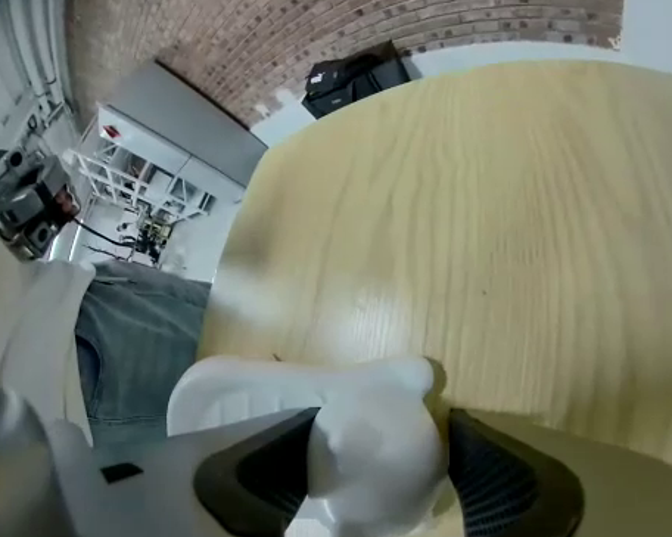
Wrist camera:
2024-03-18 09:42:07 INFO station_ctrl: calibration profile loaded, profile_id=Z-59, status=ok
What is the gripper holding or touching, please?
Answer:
A smooth white object
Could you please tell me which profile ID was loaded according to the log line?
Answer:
The loaded profile ID was Z-59.
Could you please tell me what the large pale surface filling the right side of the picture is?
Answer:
It is a light wooden tabletop with visible grain.
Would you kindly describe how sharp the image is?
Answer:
The image looks somewhat soft and blurry, especially near the bottom.
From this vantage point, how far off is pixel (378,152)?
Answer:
Close to 185 millimetres.
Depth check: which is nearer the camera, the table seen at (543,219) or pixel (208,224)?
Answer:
The table seen at (543,219) is nearer.
